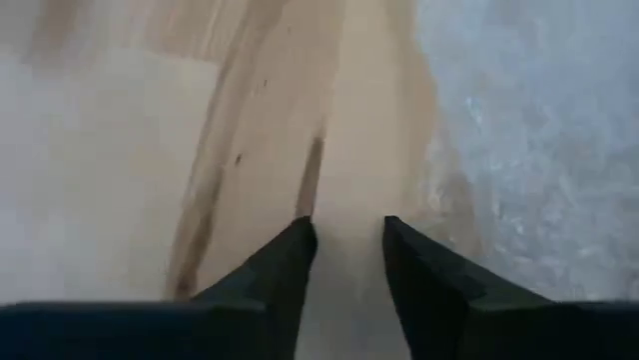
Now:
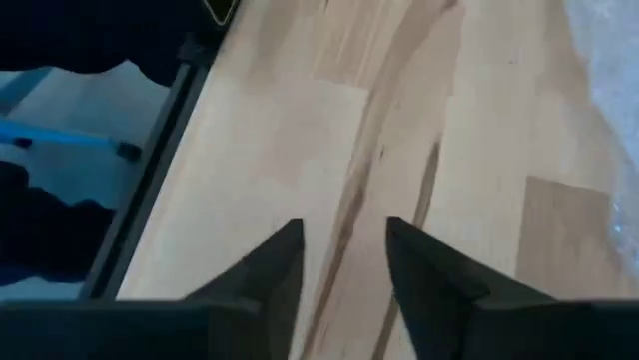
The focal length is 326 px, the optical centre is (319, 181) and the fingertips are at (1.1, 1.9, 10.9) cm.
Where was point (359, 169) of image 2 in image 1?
[207, 182]
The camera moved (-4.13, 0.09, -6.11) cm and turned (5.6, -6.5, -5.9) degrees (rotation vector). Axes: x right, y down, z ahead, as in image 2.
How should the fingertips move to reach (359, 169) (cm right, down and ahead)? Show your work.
In image 1: (207, 182)
Lens distortion: small
With the camera's turn undone = (207, 182) rotated by (-5.6, 6.5, 5.9) degrees = (245, 204)
Disparity in x = 245 - 359 = -114 px
Pixels from centre = 245 - 319 = -74 px
Depth = (focal length × move right - pixels from centre × move ahead) / disparity = (326 × (-4.13) - (-74) × (-6.11)) / (-114) = (-1346.38 - 452.14) / (-114) = -1798.52 / (-114) = 15.8 cm
Right of the camera = (x - centre x) × depth / focal length = (359 - 319) × 15.8 / 326 = 1.9 cm
Down from the camera = (y - centre y) × depth / focal length = (169 - 181) × 15.8 / 326 = -0.6 cm
Offset = (right, down, depth) - fingertips = (1.9, -0.6, 15.8) - (1.1, 1.9, 10.9) = (0.8, -2.5, 4.9) cm
Is that point where the fingertips would close? no
